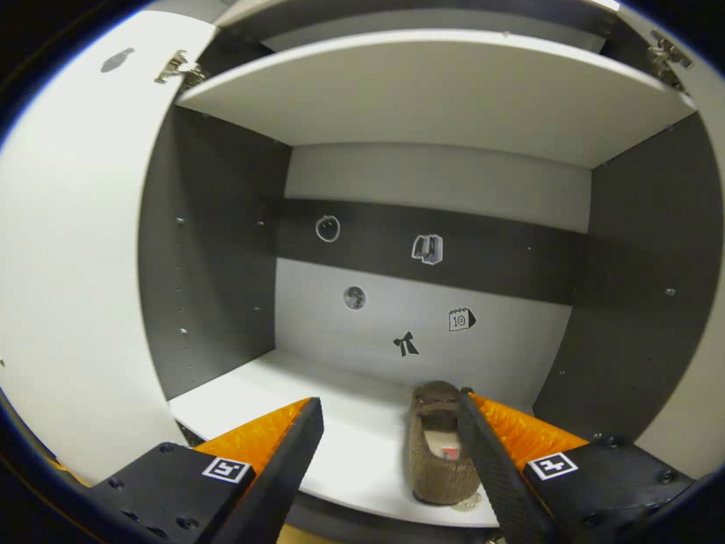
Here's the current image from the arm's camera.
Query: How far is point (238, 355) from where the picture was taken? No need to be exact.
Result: Roughly 43 cm from the viewpoint.
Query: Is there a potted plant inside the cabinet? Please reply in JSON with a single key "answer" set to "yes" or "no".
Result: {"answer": "no"}
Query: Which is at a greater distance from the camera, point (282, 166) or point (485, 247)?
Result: I'd go with point (282, 166).
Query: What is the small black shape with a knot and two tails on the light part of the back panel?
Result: A bow
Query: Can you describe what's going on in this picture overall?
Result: A gripper with two dark fingers and orange parts is reaching into an open cabinet with white and dark grey surfaces. A brown shoe or slipper sits on the bottom, close to the gripper. Several small stickers or drawings decorate the back panel.
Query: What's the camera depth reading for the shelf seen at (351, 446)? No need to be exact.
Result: Roughly 28 cm from the viewpoint.
